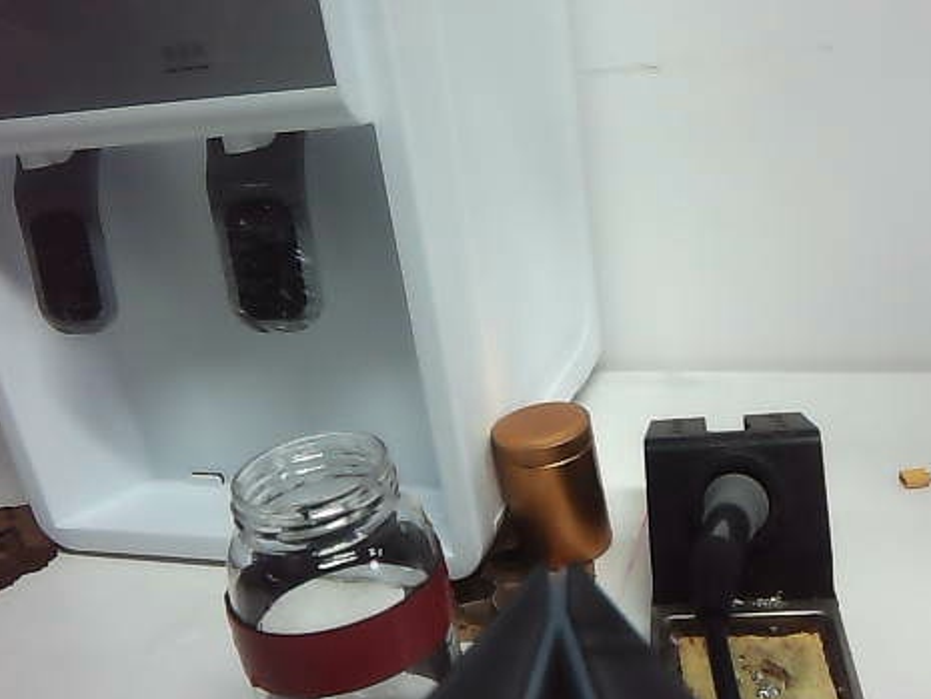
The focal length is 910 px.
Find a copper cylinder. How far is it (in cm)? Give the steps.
Pixel: (543, 449)
Edge pixels: (502, 494), (597, 476)
Apparent size = sqrt((597 - 502)^2 + (494 - 476)^2) = 97 px
Physical size ≈ 4.4 cm
Distance = focal length * physical size / apparent size = 910 * 4.4 / 97 = 41.3 cm
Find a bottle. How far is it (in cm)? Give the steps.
Pixel: (339, 599)
Edge pixels: (234, 640), (447, 577)
Apparent size = sqrt((447 - 234)^2 + (640 - 577)^2) = 222 px
Physical size ≈ 6.2 cm
Distance = focal length * physical size / apparent size = 910 * 6.2 / 222 = 25.4 cm
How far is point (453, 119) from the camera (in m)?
0.380
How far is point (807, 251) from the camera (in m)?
0.562
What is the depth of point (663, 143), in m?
0.557
